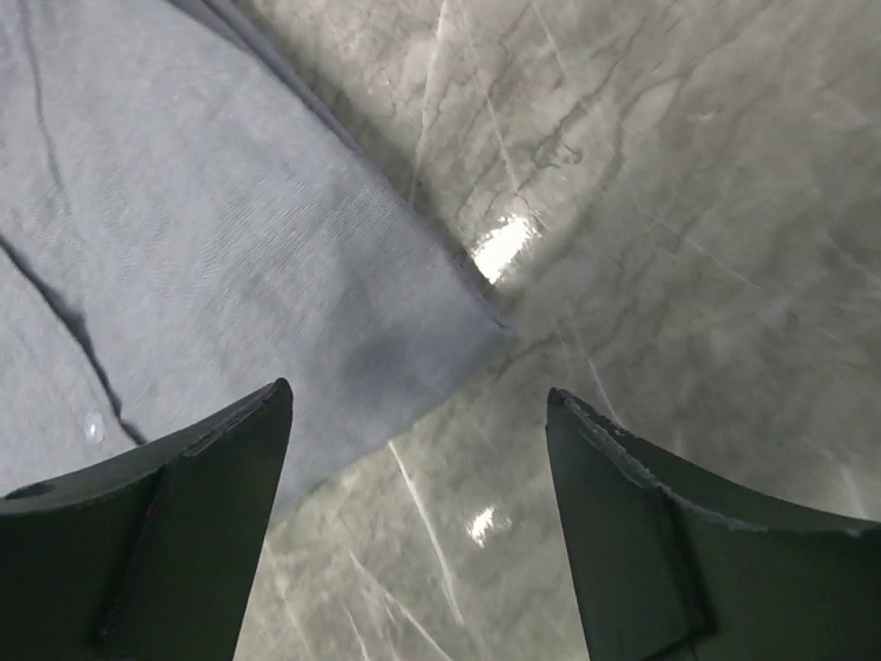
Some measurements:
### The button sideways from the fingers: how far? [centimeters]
That's 12.6 cm left.

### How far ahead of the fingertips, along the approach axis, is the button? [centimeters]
About 1.9 cm, forward only.

